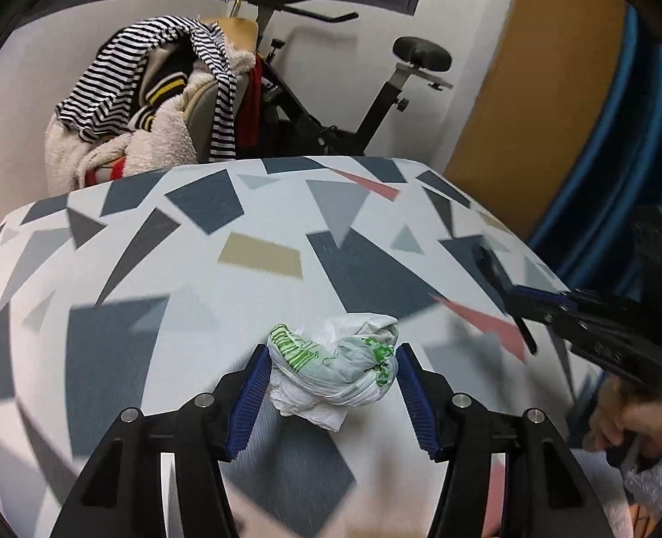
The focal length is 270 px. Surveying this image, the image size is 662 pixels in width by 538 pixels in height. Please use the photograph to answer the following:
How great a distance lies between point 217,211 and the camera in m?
0.308

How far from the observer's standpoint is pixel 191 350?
0.184 meters

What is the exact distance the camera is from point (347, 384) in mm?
100

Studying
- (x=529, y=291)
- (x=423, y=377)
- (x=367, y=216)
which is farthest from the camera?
(x=367, y=216)

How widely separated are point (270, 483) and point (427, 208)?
16.75 inches

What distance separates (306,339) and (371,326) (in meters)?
0.029

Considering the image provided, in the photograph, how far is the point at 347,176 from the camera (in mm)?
439

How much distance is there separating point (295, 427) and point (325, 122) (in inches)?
49.26

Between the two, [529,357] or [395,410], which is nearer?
[395,410]

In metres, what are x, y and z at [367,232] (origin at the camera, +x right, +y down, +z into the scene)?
(0.046, -0.045, 0.335)

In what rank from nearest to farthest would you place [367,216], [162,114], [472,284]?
[472,284], [367,216], [162,114]

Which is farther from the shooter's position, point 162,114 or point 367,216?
point 162,114

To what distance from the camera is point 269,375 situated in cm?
10.5

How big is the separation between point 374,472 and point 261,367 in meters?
0.128

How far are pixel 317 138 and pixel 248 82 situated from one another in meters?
0.284

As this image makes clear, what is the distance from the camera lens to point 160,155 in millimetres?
429

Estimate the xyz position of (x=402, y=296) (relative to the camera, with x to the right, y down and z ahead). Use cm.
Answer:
(7.3, 2.8, 26.9)

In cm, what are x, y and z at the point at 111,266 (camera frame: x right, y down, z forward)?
(-23.2, -0.5, 21.5)

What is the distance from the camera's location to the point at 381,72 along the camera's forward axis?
91.7 cm

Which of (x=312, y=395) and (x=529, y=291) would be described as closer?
(x=312, y=395)

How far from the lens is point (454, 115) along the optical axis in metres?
0.942

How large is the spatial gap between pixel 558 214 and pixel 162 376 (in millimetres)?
813

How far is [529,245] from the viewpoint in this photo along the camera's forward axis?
1.937 ft
